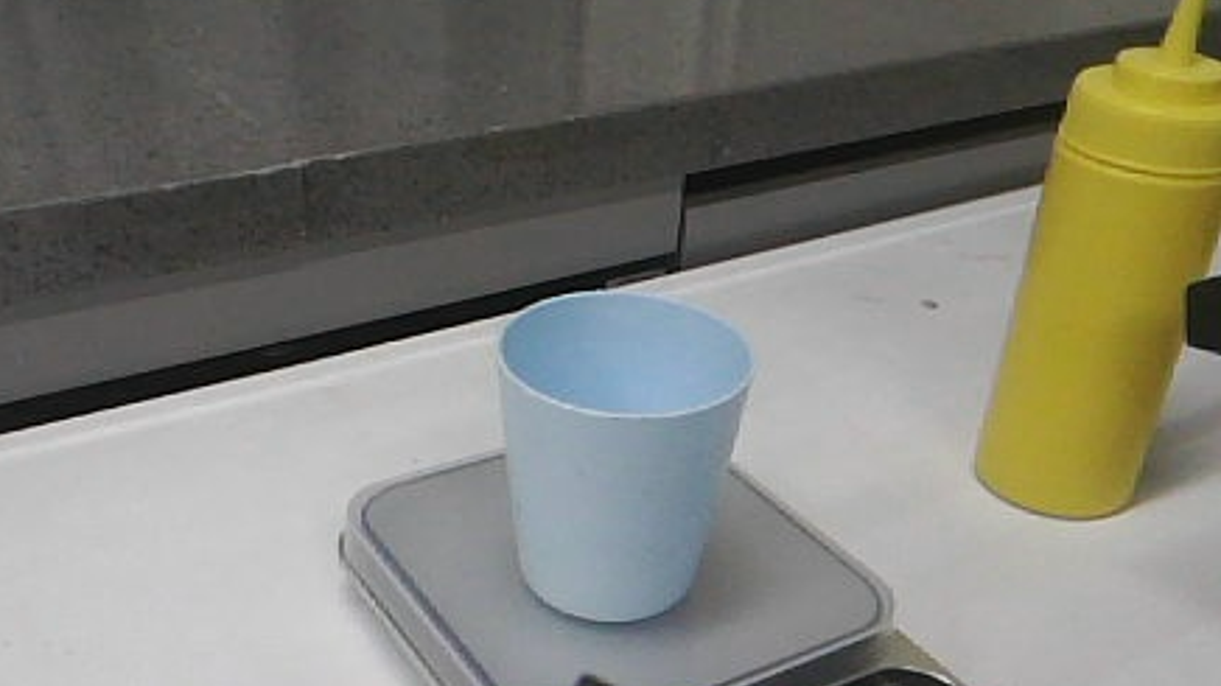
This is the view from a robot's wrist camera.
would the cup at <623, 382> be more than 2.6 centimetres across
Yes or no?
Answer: Yes
